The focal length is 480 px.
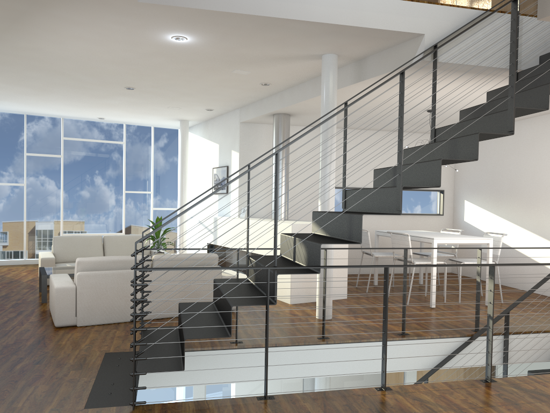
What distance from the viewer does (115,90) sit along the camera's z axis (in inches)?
231

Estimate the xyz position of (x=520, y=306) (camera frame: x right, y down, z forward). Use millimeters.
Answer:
(2627, 938, 5091)

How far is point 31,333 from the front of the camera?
12.2 feet

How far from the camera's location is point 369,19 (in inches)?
143

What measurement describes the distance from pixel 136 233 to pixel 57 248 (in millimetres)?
2321

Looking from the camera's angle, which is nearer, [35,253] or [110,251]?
[110,251]

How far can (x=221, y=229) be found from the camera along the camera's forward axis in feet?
21.6

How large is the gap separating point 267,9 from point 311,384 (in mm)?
3294

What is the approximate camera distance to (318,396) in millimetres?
2600

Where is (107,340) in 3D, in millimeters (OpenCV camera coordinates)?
(-1262, 910, 3581)

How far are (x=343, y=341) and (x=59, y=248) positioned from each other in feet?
14.1

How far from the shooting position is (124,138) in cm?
838

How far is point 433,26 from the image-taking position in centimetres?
376

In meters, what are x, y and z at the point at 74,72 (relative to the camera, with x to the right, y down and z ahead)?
(-2.14, -1.56, 5.08)

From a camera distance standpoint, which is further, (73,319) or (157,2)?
(73,319)

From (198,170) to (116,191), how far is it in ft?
5.00

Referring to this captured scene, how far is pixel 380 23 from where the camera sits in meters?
3.66

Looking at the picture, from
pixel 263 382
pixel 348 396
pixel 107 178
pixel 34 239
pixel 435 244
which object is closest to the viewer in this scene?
pixel 348 396

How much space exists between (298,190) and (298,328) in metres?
3.29

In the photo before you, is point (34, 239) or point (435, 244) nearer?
point (435, 244)

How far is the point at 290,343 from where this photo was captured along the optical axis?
11.8ft

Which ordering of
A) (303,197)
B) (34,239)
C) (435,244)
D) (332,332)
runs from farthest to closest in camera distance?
(34,239) → (303,197) → (435,244) → (332,332)

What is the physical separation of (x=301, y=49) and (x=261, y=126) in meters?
2.74
